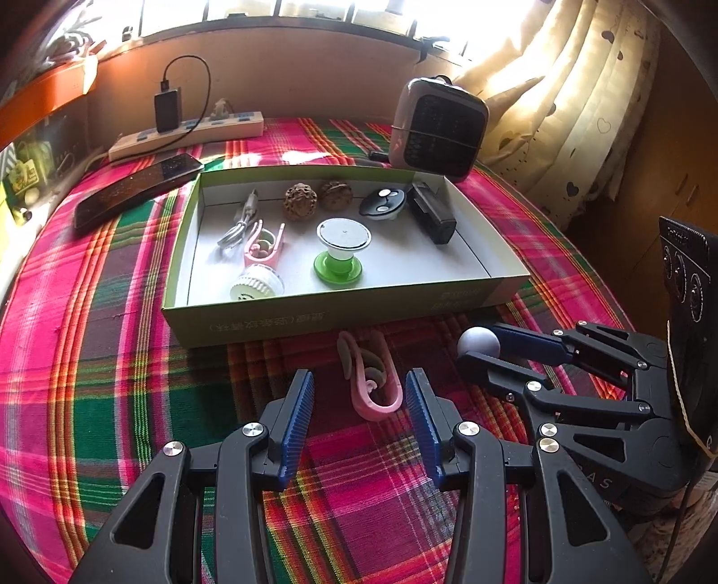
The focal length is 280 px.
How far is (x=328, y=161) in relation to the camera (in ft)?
1.00

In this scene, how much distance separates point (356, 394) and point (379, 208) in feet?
0.52

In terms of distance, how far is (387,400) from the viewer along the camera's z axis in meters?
0.14

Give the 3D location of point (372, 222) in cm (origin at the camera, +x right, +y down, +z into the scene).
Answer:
(1.2, -7.2, 23.4)

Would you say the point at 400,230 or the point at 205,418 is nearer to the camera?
the point at 205,418

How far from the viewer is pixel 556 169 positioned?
61.0 centimetres

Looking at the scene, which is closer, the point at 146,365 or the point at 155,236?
the point at 146,365

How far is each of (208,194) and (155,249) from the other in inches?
2.57

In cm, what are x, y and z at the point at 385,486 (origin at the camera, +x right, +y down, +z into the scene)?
(1.3, 8.7, 11.2)

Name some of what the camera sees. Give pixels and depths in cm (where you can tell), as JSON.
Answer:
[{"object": "green-sided box", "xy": [314, 321], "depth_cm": 14.3}, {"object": "plaid tablecloth", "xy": [112, 382]}, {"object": "pink clip", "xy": [370, 382], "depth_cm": 13.1}]

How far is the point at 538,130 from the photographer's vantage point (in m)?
0.52

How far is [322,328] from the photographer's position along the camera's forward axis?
150mm

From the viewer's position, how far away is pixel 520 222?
0.33 m

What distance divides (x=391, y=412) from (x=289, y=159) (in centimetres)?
29.3

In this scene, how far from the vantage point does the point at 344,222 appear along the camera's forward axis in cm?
17.3

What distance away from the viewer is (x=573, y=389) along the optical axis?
16.8 centimetres

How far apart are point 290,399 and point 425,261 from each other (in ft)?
0.53

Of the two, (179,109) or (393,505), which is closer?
(393,505)
